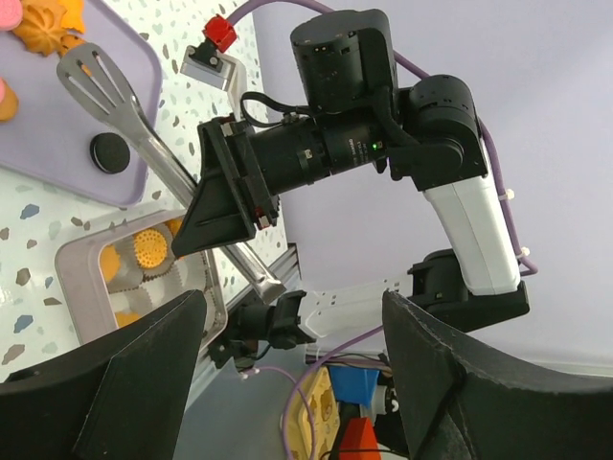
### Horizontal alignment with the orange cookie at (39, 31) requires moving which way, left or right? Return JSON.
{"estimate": "left"}

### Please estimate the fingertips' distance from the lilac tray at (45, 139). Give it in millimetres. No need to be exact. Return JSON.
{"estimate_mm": 348}

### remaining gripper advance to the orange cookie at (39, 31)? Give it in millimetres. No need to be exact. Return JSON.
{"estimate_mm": 285}

